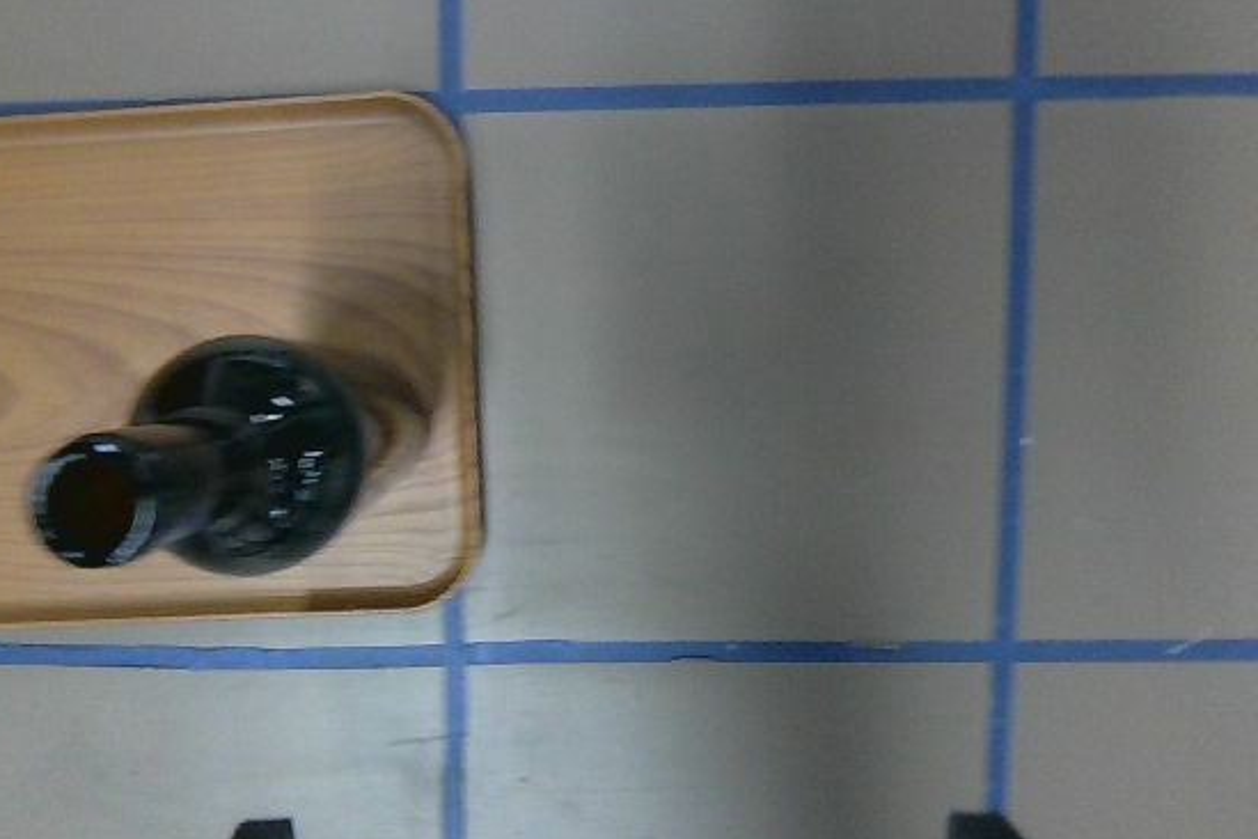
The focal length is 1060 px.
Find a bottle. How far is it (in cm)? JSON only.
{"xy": [237, 468], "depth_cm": 27.6}
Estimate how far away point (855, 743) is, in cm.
47.3
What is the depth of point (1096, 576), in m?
0.46
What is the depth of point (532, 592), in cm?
47.3
